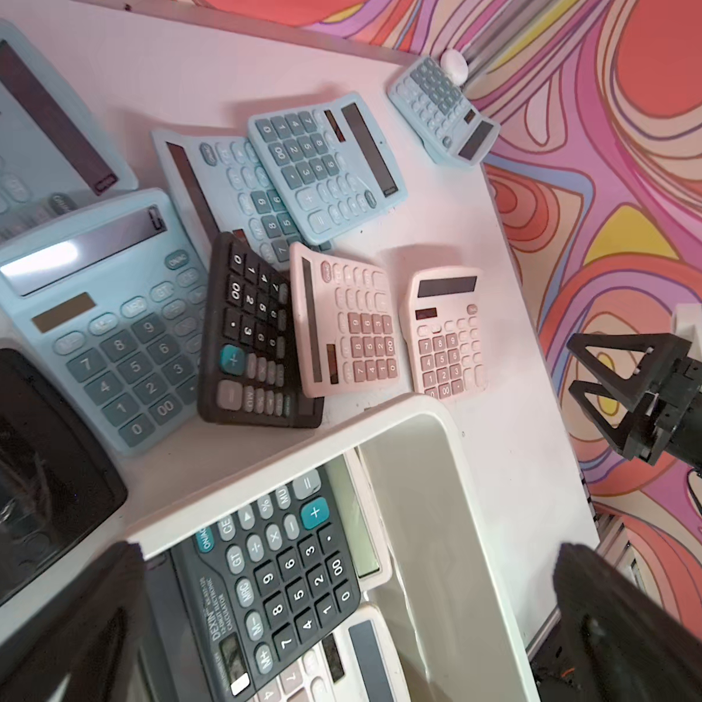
gripper lateral delta to the dark calculator @ (x=256, y=330) - left 8 centimetres
the dark calculator @ (x=256, y=330) distance to camera - 28 centimetres
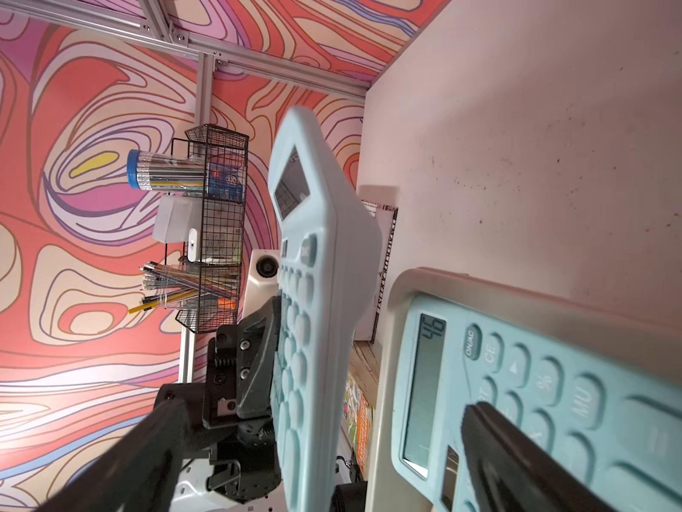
the calculator @ (x=320, y=266) distance to camera - 10 centimetres
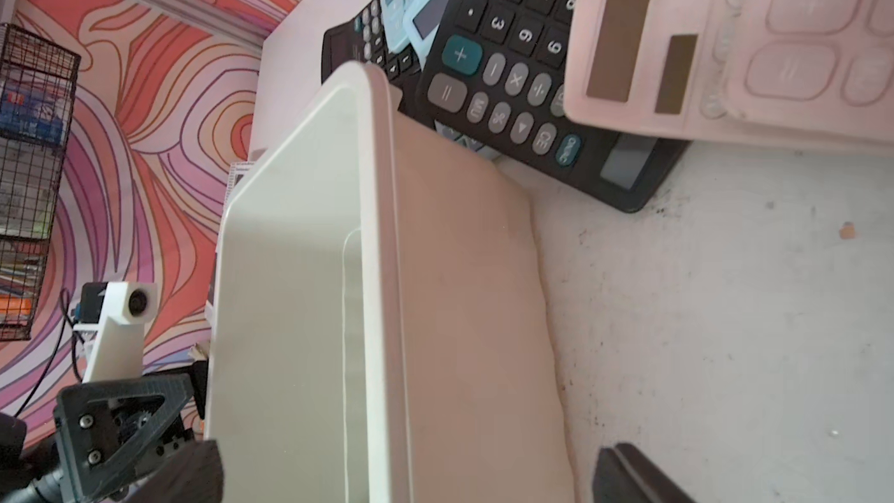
the black calculator @ (x=512, y=41) distance to camera - 24 centimetres
